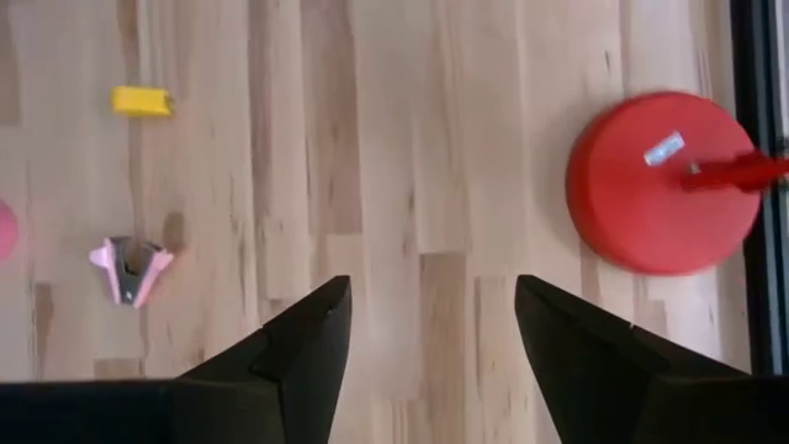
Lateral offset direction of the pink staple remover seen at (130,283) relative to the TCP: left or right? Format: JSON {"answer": "left"}
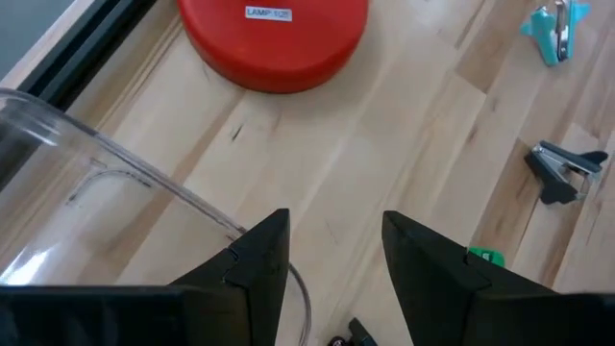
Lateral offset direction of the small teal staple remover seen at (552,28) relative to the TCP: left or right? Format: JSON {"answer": "right"}
